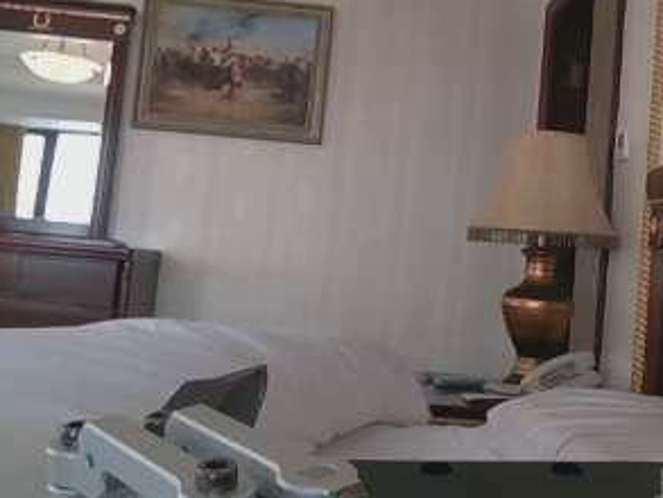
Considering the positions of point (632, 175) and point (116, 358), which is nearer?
point (116, 358)

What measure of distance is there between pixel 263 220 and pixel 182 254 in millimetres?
355

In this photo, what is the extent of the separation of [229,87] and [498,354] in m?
1.58

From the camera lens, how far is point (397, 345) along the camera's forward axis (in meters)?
3.70

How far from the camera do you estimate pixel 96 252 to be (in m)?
3.27

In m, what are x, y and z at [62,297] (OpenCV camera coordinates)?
(-0.934, 0.164, 3.271)

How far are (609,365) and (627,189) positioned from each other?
0.49m

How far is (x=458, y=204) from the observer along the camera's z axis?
369.8 cm

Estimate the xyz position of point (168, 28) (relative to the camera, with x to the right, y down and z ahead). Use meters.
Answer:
(-0.667, -0.919, 3.722)

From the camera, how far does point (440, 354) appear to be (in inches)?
145.30

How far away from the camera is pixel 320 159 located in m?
3.71

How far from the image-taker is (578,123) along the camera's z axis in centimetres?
351.3

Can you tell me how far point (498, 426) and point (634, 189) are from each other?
0.93 metres

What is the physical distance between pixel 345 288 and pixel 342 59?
0.96 metres

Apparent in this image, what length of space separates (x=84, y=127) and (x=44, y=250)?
653mm

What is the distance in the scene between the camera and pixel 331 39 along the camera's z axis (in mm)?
3713

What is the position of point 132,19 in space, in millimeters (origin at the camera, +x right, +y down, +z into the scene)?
(-806, -945, 3684)

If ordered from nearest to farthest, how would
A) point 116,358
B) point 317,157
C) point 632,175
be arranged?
point 116,358 → point 632,175 → point 317,157

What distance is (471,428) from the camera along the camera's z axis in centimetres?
184.5

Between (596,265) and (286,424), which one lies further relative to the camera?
(596,265)

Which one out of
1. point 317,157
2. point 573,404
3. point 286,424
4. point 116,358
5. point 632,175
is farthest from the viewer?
point 317,157

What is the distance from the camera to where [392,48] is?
3.71 metres
